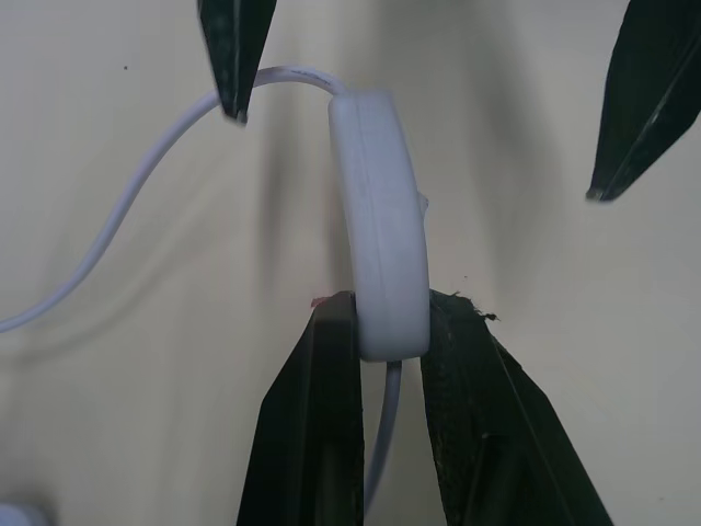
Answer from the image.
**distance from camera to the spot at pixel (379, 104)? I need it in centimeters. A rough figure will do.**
Somewhere near 8 cm.

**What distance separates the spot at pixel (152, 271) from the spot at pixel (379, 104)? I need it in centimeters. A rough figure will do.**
About 11 cm apart.

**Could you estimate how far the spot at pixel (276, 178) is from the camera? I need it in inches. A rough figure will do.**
About 7 in.

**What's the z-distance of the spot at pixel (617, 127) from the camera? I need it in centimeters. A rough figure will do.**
Maybe 9 cm.

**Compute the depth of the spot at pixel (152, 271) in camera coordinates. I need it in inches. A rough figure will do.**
6 in, roughly.

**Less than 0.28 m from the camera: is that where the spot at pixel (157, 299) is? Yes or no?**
Yes

